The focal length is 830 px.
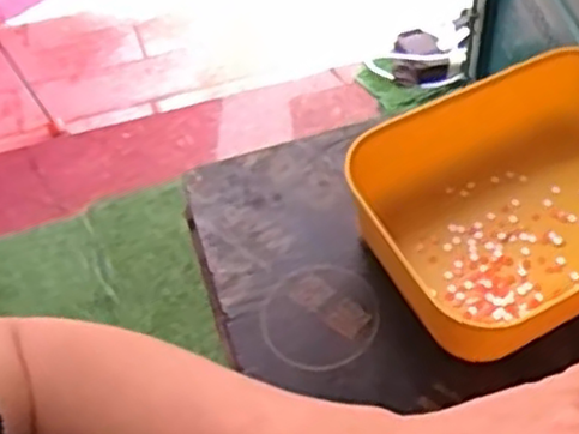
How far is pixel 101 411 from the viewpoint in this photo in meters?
0.35

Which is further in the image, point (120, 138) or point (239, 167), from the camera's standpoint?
point (120, 138)

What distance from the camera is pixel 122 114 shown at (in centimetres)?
204.1

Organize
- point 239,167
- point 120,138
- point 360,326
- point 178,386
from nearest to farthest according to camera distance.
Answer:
point 178,386 → point 360,326 → point 239,167 → point 120,138

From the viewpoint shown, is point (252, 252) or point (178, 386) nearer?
point (178, 386)

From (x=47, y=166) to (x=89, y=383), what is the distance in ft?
4.56

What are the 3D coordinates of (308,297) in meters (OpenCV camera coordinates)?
(0.011, 0.044, 0.470)

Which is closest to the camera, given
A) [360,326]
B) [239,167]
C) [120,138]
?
[360,326]

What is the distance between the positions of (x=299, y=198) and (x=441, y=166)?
8.9 centimetres

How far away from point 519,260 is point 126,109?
5.571 ft

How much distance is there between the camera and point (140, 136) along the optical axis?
5.612 feet

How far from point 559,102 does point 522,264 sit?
11.1 cm

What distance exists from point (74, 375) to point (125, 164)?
4.366ft

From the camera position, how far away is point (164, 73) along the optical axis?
220.8 centimetres

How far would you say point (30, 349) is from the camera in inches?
15.04

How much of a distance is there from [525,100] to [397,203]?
0.10 metres

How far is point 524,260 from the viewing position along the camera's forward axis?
1.532 ft

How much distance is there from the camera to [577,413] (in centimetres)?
24.2

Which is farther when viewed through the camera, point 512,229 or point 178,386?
point 512,229

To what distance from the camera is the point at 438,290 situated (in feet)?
1.50

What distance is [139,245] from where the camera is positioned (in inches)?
59.99

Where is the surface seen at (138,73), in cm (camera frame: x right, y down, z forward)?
(-39.1, -37.7, 220.4)

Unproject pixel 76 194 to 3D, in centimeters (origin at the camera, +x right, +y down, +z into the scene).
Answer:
(-40.3, -4.6, 164.8)
